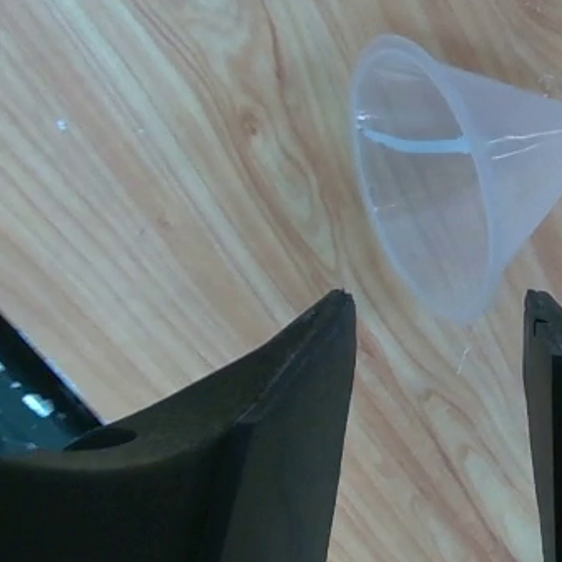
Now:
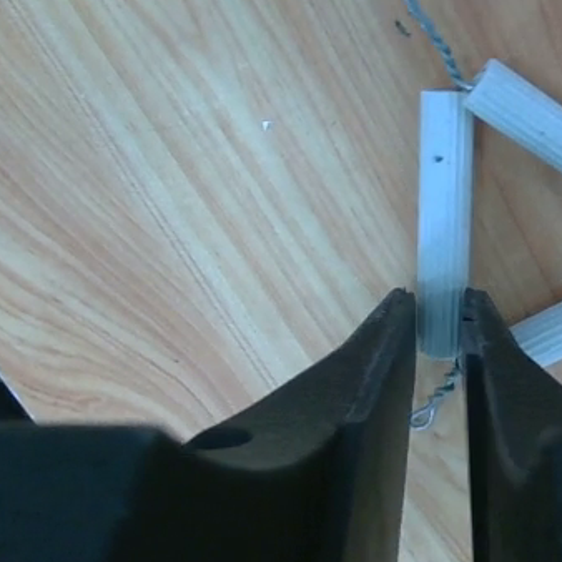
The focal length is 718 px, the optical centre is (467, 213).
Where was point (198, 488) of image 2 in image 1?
on the gripper
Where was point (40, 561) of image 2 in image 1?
on the gripper
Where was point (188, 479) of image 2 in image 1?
on the gripper
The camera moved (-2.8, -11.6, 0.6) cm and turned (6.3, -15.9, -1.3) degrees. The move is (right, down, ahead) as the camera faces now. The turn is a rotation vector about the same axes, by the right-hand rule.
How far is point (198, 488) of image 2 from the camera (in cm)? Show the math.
Match in image 1: it moves with the camera, so can't triangulate
Estimated depth ≈ 4.0 cm
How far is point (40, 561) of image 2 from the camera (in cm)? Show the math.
Match in image 1: it moves with the camera, so can't triangulate
Estimated depth ≈ 3.0 cm
